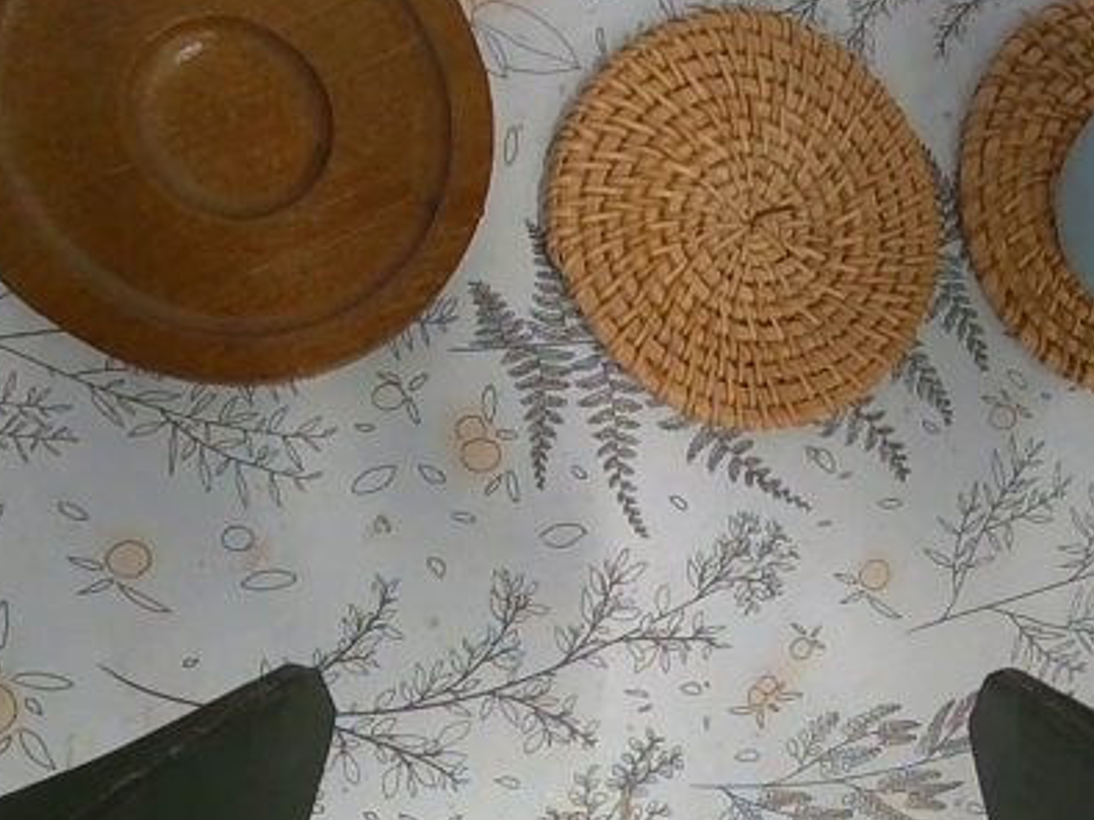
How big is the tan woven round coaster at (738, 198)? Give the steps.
Real span ≈ 9.8 cm
Opposite edges: (630, 45), (862, 393)
Apparent span = √((862 − 630)² + (393 − 45)²) = 418 px
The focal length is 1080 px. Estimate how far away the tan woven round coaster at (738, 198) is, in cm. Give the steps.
Distance = focal length × real span ÷ apparent span = 1080 × 9.8 ÷ 418 = 25.3 cm
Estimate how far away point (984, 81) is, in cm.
27.5
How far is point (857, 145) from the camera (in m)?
0.263
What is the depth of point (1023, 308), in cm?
28.3
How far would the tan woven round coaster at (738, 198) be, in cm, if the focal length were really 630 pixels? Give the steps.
Distance = focal length × real span ÷ apparent span = 630 × 9.8 ÷ 418 = 14.8 cm
